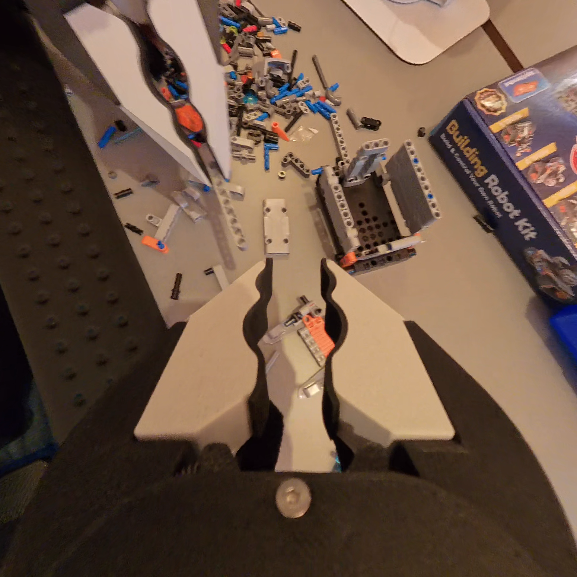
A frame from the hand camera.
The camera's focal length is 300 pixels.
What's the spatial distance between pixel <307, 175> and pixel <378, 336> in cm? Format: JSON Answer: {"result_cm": 25.8}
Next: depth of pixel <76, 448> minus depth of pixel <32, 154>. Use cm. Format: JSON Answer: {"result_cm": -21.0}
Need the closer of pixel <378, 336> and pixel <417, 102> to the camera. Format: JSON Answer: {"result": "pixel <378, 336>"}
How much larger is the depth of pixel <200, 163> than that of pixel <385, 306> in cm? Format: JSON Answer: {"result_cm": 10.3}
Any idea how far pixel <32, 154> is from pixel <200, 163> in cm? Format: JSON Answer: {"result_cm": 18.2}
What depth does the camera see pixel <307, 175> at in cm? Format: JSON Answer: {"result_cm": 30.9}
